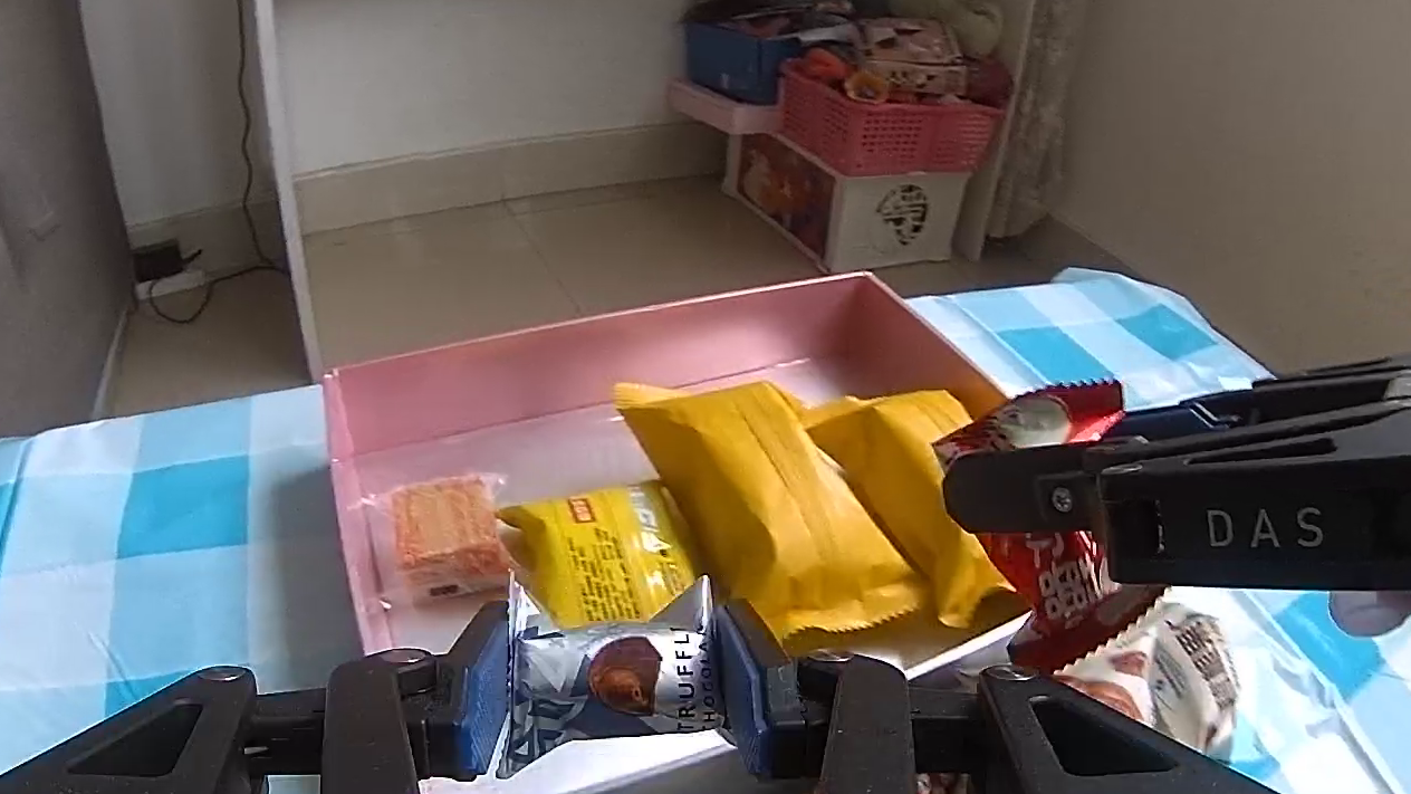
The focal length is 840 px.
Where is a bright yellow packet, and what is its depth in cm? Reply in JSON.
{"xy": [779, 526], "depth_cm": 25.6}
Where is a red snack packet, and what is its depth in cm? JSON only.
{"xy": [1077, 606], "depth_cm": 16.0}
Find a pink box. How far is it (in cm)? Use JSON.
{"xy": [512, 405], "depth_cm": 34.7}
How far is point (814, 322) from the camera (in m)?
0.382
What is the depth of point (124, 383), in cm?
85.4
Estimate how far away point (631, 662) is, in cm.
13.5
